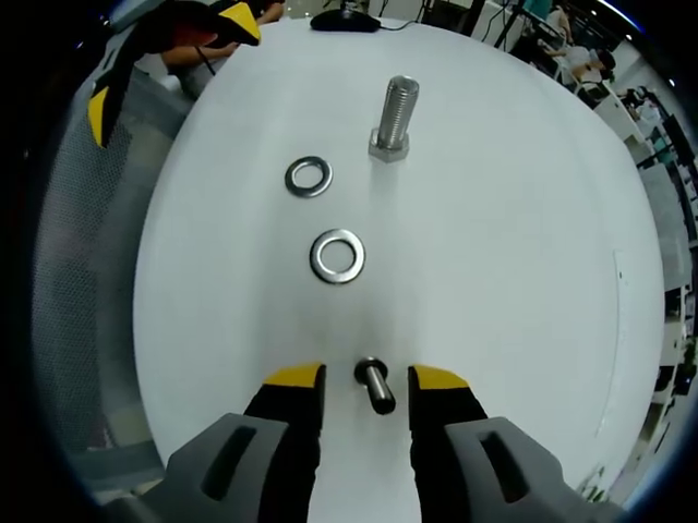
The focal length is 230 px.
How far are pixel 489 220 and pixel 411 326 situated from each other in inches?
4.11

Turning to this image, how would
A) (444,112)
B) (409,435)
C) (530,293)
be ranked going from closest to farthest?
(409,435) < (530,293) < (444,112)

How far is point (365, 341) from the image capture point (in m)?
0.141

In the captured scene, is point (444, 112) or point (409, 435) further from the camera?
point (444, 112)

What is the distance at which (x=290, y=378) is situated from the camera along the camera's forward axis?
8.7 centimetres

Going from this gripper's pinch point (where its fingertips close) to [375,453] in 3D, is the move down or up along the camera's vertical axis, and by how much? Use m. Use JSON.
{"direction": "down", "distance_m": 0.072}

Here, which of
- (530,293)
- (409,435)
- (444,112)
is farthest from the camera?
(444,112)

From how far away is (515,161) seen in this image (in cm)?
17.7

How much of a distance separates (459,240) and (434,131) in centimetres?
10.5

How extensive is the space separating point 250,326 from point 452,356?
138 mm

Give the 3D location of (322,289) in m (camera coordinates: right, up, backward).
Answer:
(-0.022, -0.014, -0.146)

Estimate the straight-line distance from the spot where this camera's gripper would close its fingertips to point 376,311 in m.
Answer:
0.040

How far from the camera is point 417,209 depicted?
0.159m

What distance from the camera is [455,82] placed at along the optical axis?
196 millimetres

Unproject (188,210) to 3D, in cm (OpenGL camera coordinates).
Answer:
(-14.1, 4.7, -15.1)

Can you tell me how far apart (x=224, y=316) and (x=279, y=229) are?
73 mm

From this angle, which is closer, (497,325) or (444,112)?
(497,325)

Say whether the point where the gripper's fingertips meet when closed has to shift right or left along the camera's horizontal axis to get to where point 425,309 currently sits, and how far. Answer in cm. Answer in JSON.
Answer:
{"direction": "right", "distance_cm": 4.1}

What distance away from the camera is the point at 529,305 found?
0.151 metres

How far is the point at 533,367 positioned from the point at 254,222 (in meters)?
0.253

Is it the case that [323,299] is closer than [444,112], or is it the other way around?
[323,299]

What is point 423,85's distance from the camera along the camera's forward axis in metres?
0.189

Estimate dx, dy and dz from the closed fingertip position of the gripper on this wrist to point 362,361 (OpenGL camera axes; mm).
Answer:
(-1, 2, -13)

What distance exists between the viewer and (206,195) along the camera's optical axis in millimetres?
154

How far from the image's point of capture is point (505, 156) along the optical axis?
17.7 cm

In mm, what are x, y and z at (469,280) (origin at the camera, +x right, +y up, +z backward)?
(80, -10, -152)
